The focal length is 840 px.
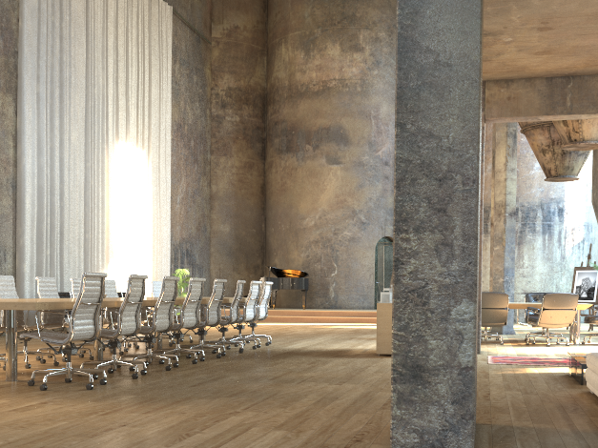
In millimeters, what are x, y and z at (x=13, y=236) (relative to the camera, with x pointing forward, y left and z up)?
(15722, 5400, -238)

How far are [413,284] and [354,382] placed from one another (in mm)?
3558

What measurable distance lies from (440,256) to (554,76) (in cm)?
825

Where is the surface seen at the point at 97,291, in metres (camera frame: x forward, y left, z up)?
(7.41, 1.80, -0.60)

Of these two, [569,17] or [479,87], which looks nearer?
[479,87]

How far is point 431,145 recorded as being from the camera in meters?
4.62

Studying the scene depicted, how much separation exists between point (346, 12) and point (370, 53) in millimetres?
1432

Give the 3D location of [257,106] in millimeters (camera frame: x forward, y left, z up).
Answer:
(28485, 1412, 3868)

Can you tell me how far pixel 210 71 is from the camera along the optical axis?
27.6 metres

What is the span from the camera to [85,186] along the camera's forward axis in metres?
18.4

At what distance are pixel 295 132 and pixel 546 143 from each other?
875 centimetres

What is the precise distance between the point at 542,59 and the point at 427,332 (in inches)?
297

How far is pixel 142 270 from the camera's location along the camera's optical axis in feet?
70.1

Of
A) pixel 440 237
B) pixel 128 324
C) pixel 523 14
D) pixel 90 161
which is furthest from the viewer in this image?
pixel 90 161

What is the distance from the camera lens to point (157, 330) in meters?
9.07

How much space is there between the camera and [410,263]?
459 centimetres

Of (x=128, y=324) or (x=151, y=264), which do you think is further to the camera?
(x=151, y=264)

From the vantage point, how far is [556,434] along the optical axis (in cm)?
514

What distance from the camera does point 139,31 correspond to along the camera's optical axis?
21555 mm

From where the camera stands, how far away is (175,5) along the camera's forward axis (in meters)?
24.6

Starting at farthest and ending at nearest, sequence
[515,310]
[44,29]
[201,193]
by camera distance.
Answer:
[201,193]
[515,310]
[44,29]

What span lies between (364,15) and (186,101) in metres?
6.14

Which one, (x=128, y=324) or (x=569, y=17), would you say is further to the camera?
(x=569, y=17)
